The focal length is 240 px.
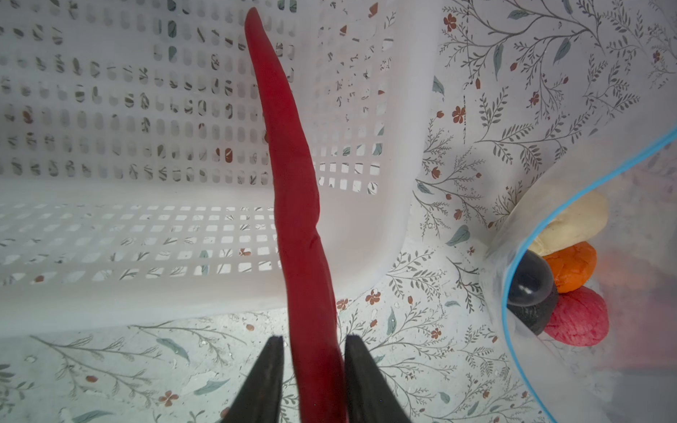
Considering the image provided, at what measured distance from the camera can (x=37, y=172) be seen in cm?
14.6

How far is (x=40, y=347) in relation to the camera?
163 millimetres

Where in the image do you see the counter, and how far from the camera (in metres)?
(100, 371), 0.181 metres

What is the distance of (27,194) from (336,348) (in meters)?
0.23

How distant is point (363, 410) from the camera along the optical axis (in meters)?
0.06

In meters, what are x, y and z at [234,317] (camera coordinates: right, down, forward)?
(-0.097, 0.092, 0.216)

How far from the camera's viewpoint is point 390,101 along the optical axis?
13.1cm

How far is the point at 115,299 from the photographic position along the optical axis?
0.09 meters

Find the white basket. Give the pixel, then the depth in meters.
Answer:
(138, 296), 0.095 meters

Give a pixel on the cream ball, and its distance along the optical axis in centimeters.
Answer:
[577,220], 26.5 centimeters

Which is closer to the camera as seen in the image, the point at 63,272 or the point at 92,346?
the point at 63,272

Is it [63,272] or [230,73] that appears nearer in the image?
[63,272]

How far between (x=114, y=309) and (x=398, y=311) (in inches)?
10.11

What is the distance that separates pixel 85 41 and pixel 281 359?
225 mm

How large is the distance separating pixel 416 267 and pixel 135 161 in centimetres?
27.9

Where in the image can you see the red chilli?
(295, 205)

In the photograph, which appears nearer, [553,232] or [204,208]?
[204,208]

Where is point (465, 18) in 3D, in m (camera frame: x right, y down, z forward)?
(0.123, -0.178, 0.253)

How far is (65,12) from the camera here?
13.9cm

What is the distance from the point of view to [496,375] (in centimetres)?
36.5

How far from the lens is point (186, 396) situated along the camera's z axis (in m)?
0.21
